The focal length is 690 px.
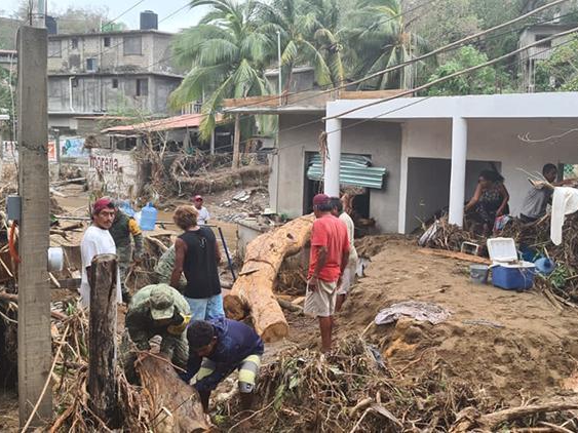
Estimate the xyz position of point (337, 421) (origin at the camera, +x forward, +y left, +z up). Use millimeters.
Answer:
(4919, -345, -1462)

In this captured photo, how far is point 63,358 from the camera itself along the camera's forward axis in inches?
203

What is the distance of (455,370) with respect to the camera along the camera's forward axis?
641 cm

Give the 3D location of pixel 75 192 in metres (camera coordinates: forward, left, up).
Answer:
(33.43, 10.26, 1.16)

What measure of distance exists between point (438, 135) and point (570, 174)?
262 cm

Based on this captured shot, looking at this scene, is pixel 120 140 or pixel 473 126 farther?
pixel 120 140

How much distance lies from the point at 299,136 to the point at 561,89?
7.39 m

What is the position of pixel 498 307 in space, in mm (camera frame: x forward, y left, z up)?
(7934, -2424, -1052)

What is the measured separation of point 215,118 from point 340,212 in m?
19.2

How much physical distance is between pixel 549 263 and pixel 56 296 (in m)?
6.21

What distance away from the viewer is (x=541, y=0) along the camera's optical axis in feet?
112

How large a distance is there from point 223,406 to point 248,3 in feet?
83.0

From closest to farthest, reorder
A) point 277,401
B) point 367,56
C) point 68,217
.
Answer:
point 277,401, point 68,217, point 367,56

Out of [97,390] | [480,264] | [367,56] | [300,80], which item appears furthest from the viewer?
[300,80]

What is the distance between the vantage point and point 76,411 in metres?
4.01

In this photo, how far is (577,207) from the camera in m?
8.64

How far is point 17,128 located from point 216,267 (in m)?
2.44

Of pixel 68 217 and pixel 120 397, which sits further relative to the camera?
pixel 68 217

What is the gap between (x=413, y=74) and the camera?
23564 millimetres

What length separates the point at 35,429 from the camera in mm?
5036

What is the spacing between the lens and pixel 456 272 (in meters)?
9.91

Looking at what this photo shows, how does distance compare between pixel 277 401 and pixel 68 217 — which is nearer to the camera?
pixel 277 401

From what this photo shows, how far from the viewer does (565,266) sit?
887 cm
